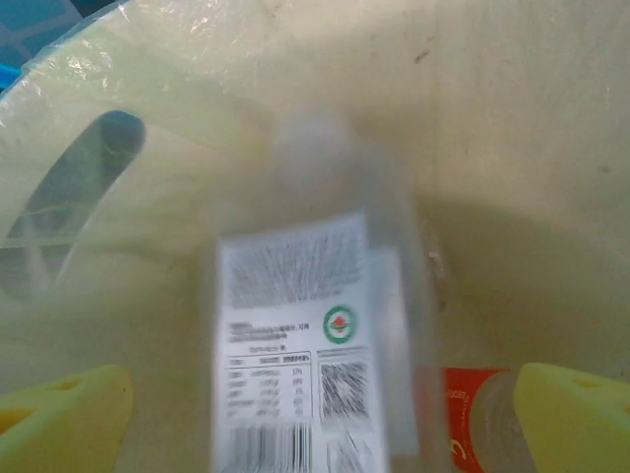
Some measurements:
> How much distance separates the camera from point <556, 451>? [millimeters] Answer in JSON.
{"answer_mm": 79}
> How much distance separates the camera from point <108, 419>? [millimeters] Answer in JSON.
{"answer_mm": 84}
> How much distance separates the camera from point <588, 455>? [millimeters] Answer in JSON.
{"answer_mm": 70}
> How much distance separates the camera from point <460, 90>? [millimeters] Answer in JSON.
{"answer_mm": 191}
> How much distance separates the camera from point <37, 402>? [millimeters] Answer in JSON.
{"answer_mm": 71}
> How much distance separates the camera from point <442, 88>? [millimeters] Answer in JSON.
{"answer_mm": 193}
